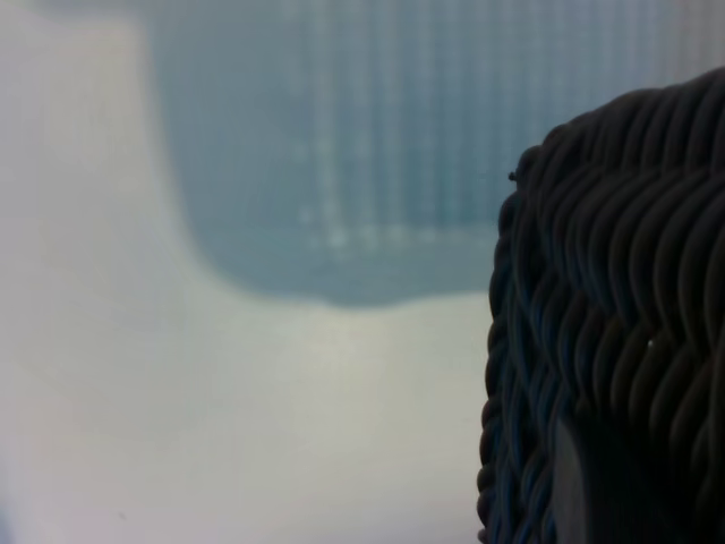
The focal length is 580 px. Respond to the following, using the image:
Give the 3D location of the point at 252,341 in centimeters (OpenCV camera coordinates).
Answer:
(-3.3, 2.4, 16.4)

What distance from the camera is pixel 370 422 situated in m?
0.18

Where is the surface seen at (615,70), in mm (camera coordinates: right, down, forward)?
(72, -54, 172)

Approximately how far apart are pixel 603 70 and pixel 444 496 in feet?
0.48

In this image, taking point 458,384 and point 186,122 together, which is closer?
point 186,122

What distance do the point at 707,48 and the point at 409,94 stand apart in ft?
0.32

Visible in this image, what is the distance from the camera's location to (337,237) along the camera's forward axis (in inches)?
6.37

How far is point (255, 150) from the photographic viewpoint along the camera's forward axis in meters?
0.15

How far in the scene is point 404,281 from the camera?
0.17 m

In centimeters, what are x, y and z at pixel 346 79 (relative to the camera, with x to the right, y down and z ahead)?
(-0.6, -4.5, 14.9)

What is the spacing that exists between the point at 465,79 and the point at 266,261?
72 millimetres

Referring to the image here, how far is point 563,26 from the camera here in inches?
6.40

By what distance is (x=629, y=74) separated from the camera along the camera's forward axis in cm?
17.3

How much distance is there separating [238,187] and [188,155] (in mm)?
14

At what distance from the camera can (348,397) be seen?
17.9 cm

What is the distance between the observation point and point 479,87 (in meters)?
0.16

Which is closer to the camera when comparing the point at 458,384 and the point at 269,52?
the point at 269,52

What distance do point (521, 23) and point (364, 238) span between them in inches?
2.82

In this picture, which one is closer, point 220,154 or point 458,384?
point 220,154

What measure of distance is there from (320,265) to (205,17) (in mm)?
68

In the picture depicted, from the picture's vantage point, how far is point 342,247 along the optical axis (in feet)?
0.54
